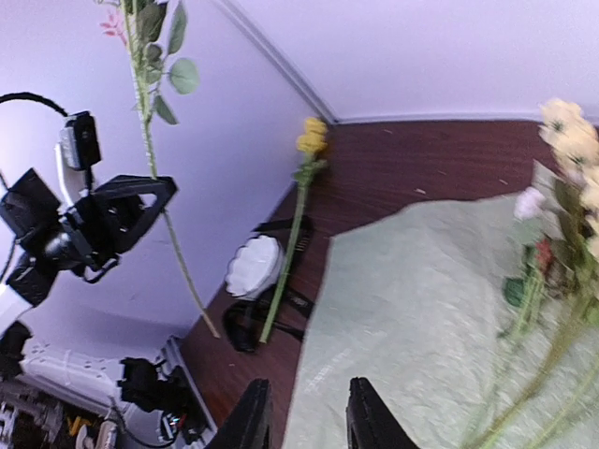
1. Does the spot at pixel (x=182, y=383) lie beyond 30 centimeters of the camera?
Yes
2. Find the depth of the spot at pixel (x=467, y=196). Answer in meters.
Its depth is about 0.420 meters.
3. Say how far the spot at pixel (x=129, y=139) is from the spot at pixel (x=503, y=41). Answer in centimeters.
~71.5 centimeters
